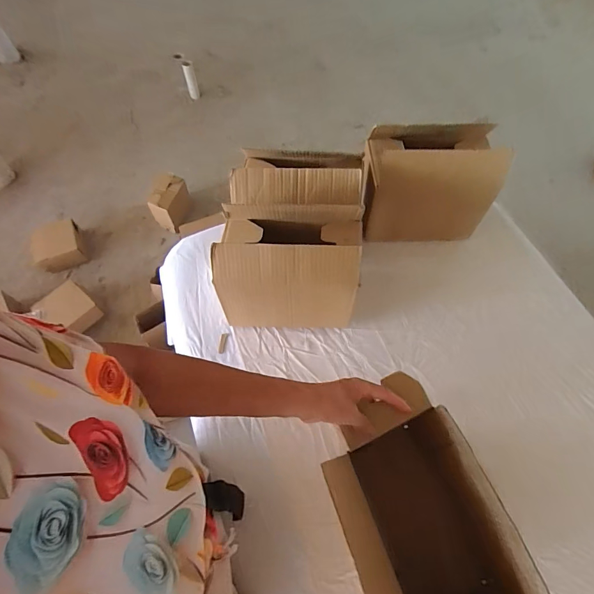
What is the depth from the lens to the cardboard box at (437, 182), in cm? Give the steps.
Edges: (364, 162), (511, 161)
Real span across the view ≈ 28.9 cm
Span in pixels = √((511 - 364)² + (162 - 161)²) = 147 px
Focal length ≈ 370 px
Distance from the camera = focal length × real span / span in pixels = 370 × 28.9 / 147 = 72.7 cm
